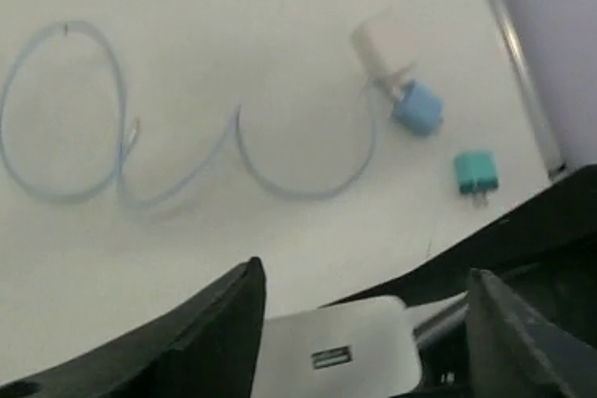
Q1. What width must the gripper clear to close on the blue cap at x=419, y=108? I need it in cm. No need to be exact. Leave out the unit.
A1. 5

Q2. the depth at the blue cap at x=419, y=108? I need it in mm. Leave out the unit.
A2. 650

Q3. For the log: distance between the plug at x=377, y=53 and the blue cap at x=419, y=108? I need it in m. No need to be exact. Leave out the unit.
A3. 0.07

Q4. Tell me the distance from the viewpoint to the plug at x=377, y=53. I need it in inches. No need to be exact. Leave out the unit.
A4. 25

